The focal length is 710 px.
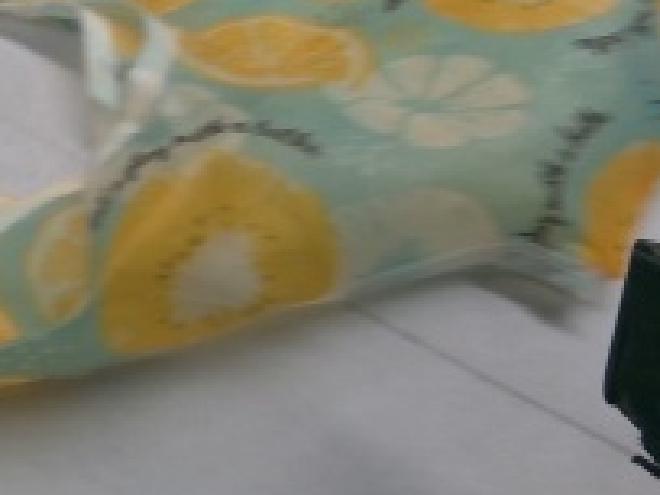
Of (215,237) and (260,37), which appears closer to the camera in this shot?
(215,237)

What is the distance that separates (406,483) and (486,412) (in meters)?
0.023

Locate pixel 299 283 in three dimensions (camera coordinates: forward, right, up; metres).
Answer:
(0.145, -0.007, -0.007)

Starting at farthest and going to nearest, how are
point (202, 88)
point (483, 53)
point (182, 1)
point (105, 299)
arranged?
point (182, 1)
point (483, 53)
point (202, 88)
point (105, 299)

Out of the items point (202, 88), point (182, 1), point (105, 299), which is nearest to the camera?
point (105, 299)

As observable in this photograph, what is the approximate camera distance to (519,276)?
17.1cm

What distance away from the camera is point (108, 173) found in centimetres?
13.7

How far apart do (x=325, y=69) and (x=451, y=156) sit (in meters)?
0.043

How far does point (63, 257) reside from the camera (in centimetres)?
14.3

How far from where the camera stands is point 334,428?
14.9 centimetres

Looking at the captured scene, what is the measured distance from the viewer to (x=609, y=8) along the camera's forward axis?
0.615ft

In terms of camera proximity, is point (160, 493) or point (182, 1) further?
point (182, 1)

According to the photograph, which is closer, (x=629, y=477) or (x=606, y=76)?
(x=629, y=477)

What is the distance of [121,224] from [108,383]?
39 mm

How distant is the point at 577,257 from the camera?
0.163 metres

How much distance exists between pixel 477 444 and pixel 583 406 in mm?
24

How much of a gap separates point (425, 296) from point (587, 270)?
3.4 centimetres

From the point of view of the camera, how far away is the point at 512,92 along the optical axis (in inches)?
6.68

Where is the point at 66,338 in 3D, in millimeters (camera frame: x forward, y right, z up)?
(133, -52, -18)

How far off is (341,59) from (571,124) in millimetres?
55

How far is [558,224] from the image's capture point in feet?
0.531

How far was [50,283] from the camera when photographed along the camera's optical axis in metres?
0.141

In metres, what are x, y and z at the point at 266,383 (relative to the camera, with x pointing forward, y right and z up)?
(0.152, -0.014, -0.029)
